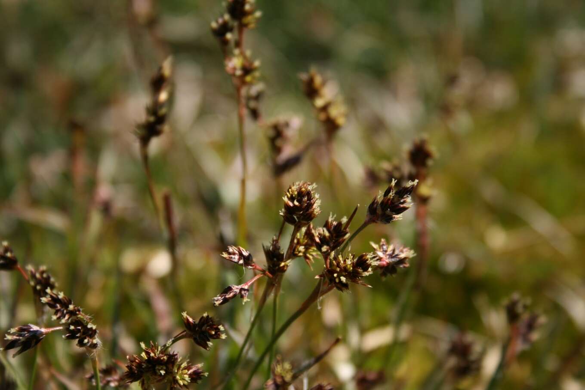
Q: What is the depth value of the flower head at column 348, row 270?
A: Approximately 12.5 cm
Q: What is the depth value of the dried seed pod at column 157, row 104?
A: Approximately 14.8 cm
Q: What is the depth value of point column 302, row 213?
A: Approximately 12.6 cm
